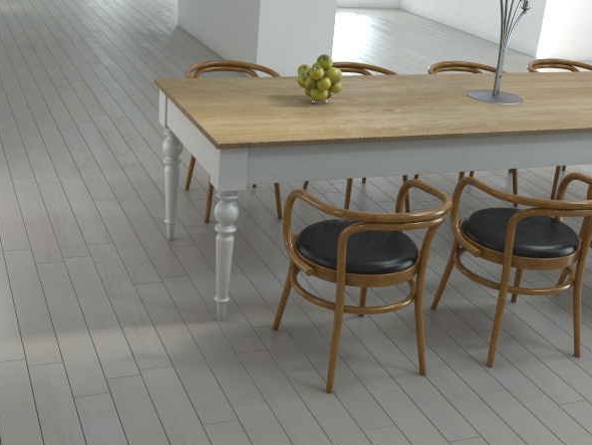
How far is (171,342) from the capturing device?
11.5ft

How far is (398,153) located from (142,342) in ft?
4.24

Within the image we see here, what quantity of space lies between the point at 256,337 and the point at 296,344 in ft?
0.55

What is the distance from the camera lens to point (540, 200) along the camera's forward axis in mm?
3238

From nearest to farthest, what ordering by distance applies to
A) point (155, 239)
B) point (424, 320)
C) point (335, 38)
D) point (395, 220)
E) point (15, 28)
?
point (395, 220) < point (424, 320) < point (155, 239) < point (15, 28) < point (335, 38)

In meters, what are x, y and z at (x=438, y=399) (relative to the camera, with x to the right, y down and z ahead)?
(0.53, 0.65, 3.29)

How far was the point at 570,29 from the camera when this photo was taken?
9533mm

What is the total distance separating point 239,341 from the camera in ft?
11.7

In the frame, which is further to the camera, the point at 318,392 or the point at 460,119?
the point at 460,119

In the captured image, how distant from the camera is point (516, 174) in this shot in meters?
5.24

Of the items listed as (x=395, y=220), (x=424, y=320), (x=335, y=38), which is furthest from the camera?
(x=335, y=38)

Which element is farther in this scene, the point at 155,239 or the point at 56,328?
the point at 155,239

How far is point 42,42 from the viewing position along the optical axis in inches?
337

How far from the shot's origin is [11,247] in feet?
13.8

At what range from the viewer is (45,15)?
390 inches

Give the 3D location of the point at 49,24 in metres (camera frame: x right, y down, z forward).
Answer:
(-2.63, -2.11, 9.44)

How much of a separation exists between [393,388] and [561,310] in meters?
1.12

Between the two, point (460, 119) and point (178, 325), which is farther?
point (460, 119)

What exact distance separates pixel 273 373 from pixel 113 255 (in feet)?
4.03

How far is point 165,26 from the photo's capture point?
387 inches

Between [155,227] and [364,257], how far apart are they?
1672 mm

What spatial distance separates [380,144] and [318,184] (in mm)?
1759

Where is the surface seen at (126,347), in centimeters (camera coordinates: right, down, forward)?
(-66, 49, 345)
